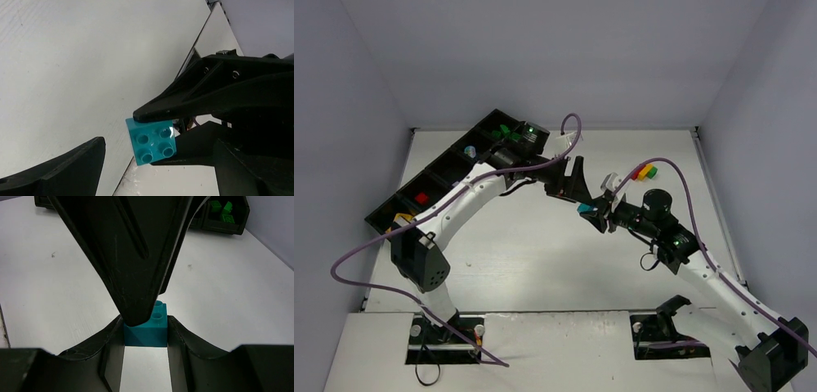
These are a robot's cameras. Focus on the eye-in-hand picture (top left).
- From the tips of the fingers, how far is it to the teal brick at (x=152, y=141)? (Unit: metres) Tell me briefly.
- Distance from the claw tips to the teal brick at (x=152, y=141) is estimated at 0.007 m.
